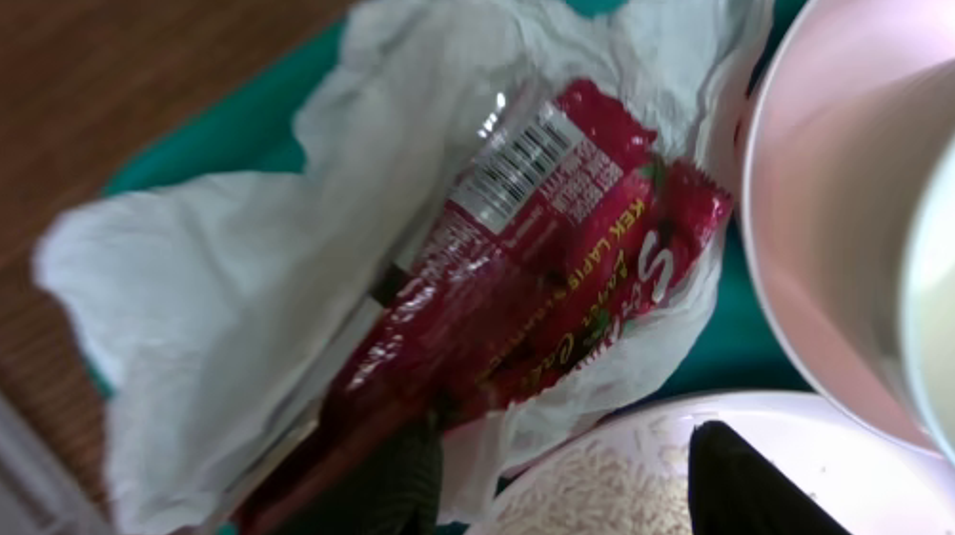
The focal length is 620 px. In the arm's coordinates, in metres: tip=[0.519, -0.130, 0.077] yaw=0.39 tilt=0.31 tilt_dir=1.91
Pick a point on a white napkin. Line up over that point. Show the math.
White napkin: pixel (208, 273)
Where the gripper would land: (561, 350)
Error right in the image ≈ -0.086 m
Error up in the image ≈ 0.013 m
Image right, in the arm's axes = (cos(yaw), sin(yaw)) = (cos(0.39), sin(0.39)) = (0.925, 0.380)
Image up, in the arm's axes = (-sin(yaw), cos(yaw)) = (-0.380, 0.925)
Move = error right * image right + error up * image up = -0.086 * (0.925, 0.380) + 0.013 * (-0.380, 0.925) = (-0.084, -0.021) m
Target = tip + move = (0.519, -0.130) + (-0.084, -0.021) = (0.435, -0.151) m
Distance to move = sqrt((-0.084)^2 + (-0.021)^2) = 0.087 m
Lined up to begin with (within 0.02 m)? 0.087 >= 0.02, so no
